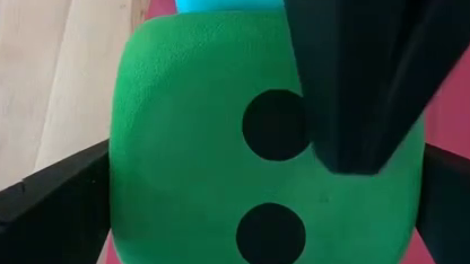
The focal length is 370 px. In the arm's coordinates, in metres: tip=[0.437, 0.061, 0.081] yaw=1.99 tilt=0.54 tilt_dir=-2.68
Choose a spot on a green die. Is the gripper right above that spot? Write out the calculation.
Green die: pixel (260, 150)
Where the gripper would land: (261, 149)
Error right in the image ≈ -0.003 m
Error up in the image ≈ -0.001 m
Image right, in the arm's axes = (cos(yaw), sin(yaw)) = (cos(1.99), sin(1.99)) = (-0.407, 0.913)
Image up, in the arm's axes = (-sin(yaw), cos(yaw)) = (-0.913, -0.407)
Move = error right · image right + error up · image up = -0.003 · (-0.407, 0.913) + (-0.001) · (-0.913, -0.407) = (0.002, -0.002) m
Goal = tip + move = (0.437, 0.061) + (0.002, -0.002) = (0.439, 0.059) m
Length of the move = √(0.002² + (-0.002)²) = 0.003 m
Lined up (within 0.02 m)? 0.003 < 0.02, so yes
